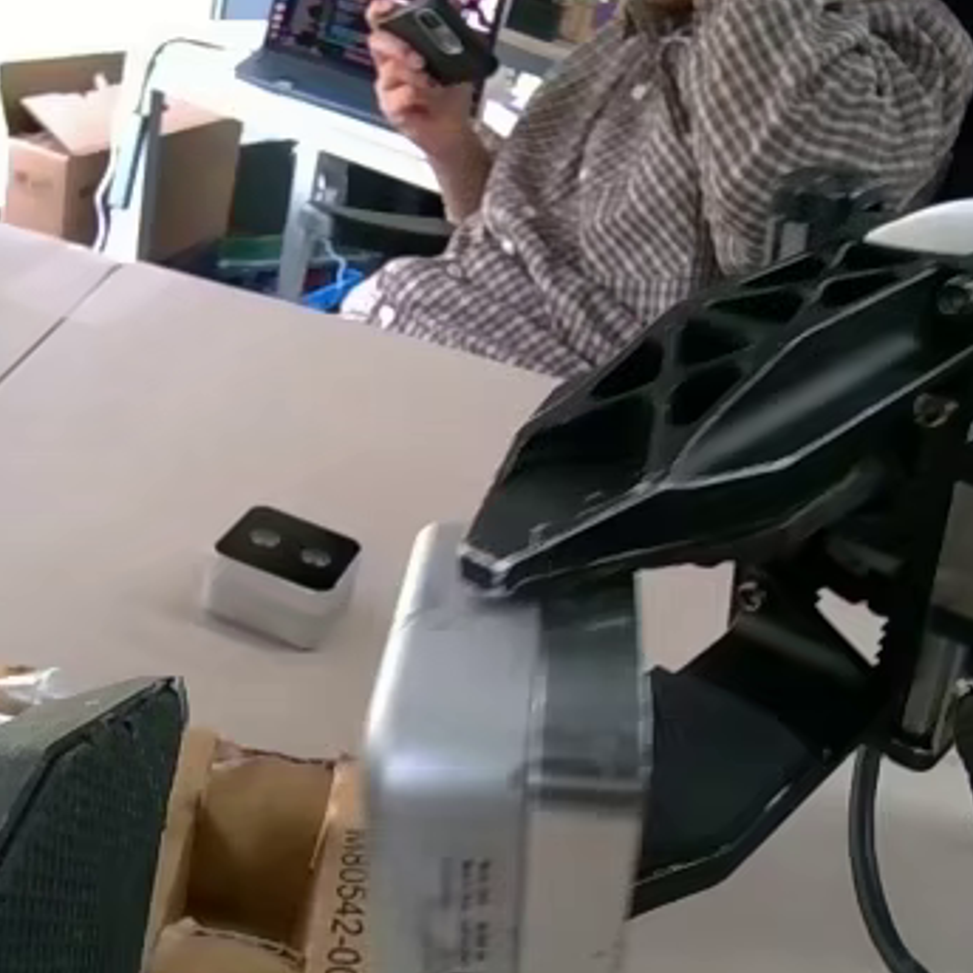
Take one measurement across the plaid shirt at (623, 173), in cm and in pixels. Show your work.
Actual span ≈ 48.9 cm
Endpoints: (372, 306), (940, 7)
Span in the image = √((940 - 372)² + (306 - 7)²) = 642 px
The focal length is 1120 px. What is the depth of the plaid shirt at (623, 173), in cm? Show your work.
Distance = focal length × actual span / span in the image = 1120 × 48.9 / 642 = 85.3 cm
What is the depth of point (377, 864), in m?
0.099
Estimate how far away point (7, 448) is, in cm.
39.0
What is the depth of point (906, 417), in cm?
12.8
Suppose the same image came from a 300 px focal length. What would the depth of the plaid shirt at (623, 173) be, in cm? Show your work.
Distance = focal length × actual span / span in the image = 300 × 48.9 / 642 = 22.9 cm
